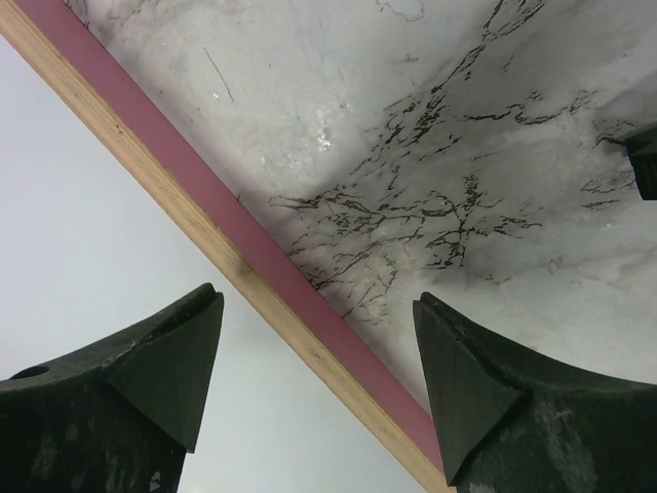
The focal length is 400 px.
**does the spot at pixel [265, 61] sit further than 200 mm away from the lens
(Y/N)**
N

**i need the depth for the spot at pixel [491, 255]
Give it in mm. No need to be exact.**
145 mm

**Tell me the distance between the camera and the spot at pixel [94, 470]. Give it in mm. No need to be exact.**
72 mm

